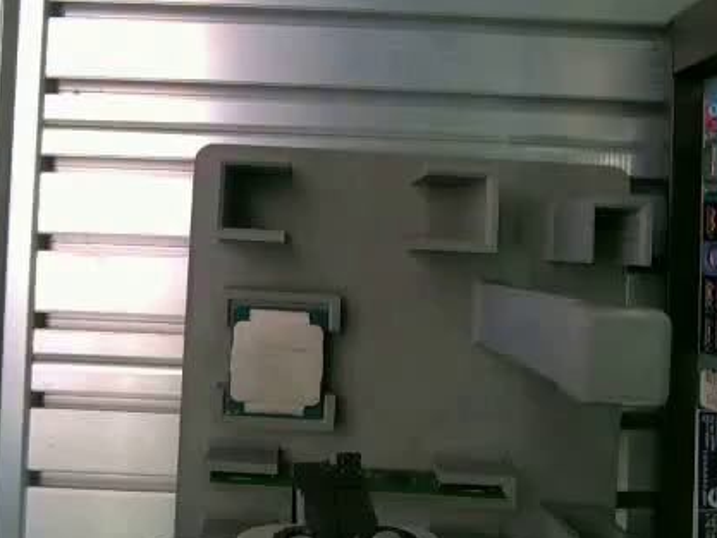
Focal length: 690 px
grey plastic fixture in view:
1.
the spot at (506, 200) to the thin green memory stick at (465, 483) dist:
13.7 cm.
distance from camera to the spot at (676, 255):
34.7 cm.
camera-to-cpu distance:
32.4 cm.
